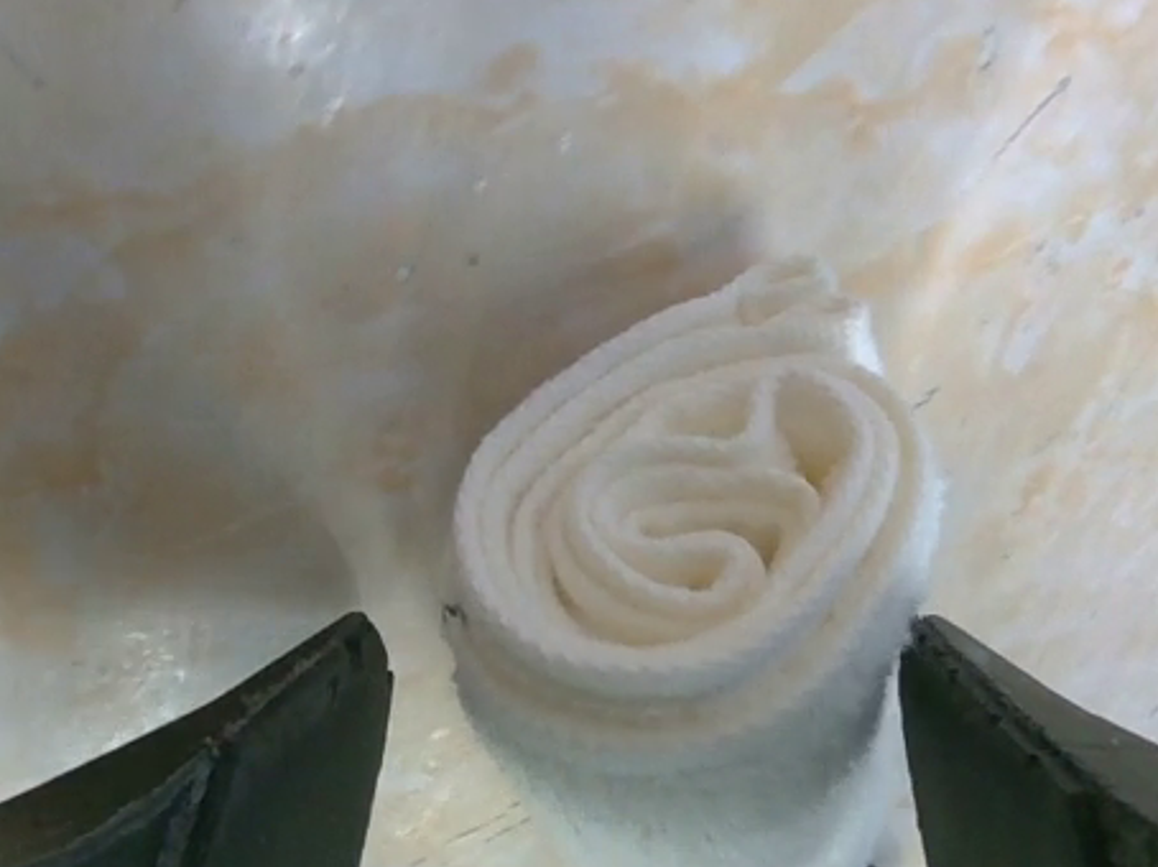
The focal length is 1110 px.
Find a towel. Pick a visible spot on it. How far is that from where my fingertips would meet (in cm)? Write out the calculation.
Where the fingertips would meet: at (640, 645), depth ≈ 14.9 cm
Towel: at (692, 526), depth ≈ 13.2 cm
Forward = object depth - fingertip depth = 13.2 - 14.9 = -1.7 cm
Right of the fingertips ≈ 0.6 cm
Down from the fingertips ≈ -1.6 cm
Distance = sqrt(forward^2 + right^2 + down^2) = sqrt((-1.7)^2 + 0.6^2 + (-1.6)^2) = 2.4 cm
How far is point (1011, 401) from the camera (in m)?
0.24
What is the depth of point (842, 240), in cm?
17.7
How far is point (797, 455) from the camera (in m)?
0.14
